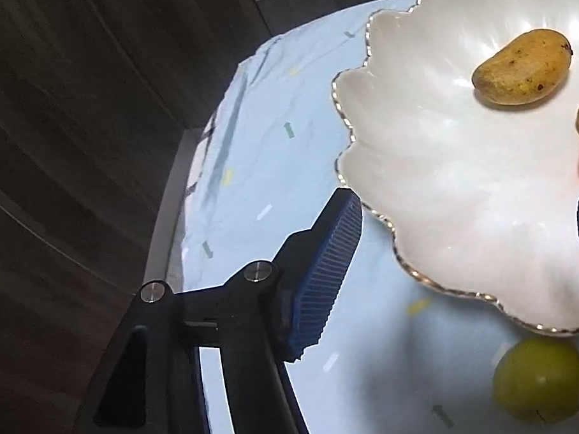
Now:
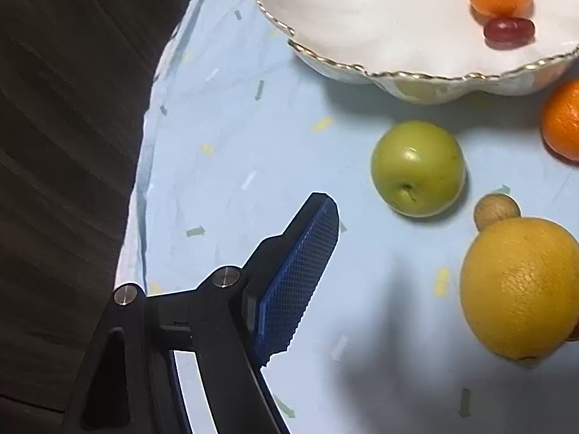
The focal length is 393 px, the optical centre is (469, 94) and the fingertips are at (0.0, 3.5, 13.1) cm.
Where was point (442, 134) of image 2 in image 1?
[565, 352]
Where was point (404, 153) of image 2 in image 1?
[535, 380]
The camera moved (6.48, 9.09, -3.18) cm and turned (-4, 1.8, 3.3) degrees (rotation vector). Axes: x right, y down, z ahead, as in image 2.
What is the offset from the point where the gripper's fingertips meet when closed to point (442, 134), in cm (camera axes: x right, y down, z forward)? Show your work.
Match in image 1: (565, 352)
Lens distortion: too large to triangulate
Estimated depth ≈ 18.9 cm
Right of the camera = (x - centre x) * depth / focal length = (442 - 469) * 18.9 / 393 = -1.3 cm
Down from the camera = (y - centre y) * depth / focal length = (134 - 94) * 18.9 / 393 = 1.9 cm
From the fingertips = (right, down, depth) - fingertips = (-1.3, 1.9, 18.9) - (0.0, 3.5, 13.1) = (-1.3, -1.6, 5.8) cm
Between the fingers? no
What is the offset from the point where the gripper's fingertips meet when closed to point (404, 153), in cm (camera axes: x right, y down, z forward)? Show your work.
Match in image 1: (535, 380)
Lens distortion: too large to triangulate
Estimated depth ≈ 17.7 cm
Right of the camera = (x - centre x) * depth / focal length = (404 - 469) * 17.7 / 393 = -2.9 cm
Down from the camera = (y - centre y) * depth / focal length = (153 - 94) * 17.7 / 393 = 2.7 cm
From the fingertips = (right, down, depth) - fingertips = (-2.9, 2.7, 17.7) - (0.0, 3.5, 13.1) = (-2.9, -0.8, 4.6) cm
Between the fingers? no
